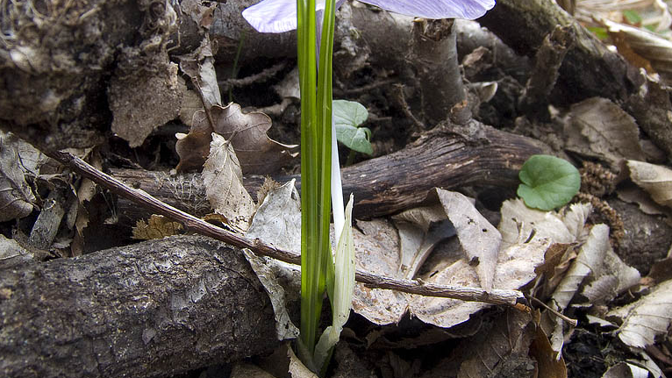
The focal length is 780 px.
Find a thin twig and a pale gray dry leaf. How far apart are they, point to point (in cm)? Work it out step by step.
Thin twig: pixel (276, 252), depth ≈ 17.7 cm
Pale gray dry leaf: pixel (281, 236), depth ≈ 19.1 cm
Offset across the image ≈ 0.1 cm
Depth offset = 19.1 - 17.7 = 1.4 cm
Distance = sqrt(offset across the image^2 + depth offset^2) = sqrt(0.1^2 + 1.4^2) = 1.4 cm
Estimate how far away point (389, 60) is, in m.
0.281
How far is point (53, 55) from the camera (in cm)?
13.8
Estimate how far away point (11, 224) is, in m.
0.196
